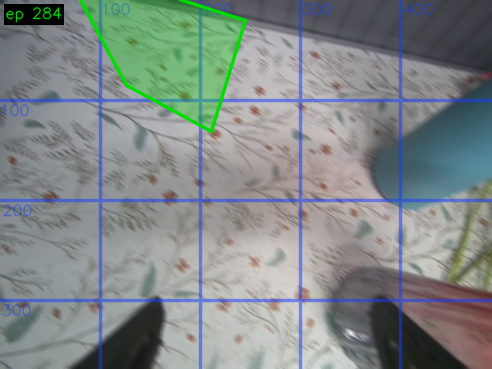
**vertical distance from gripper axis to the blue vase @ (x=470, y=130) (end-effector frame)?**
Up 4.3 cm

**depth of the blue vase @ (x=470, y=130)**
20.3 cm

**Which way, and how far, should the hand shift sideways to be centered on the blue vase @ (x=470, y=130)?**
Right 19.8 cm

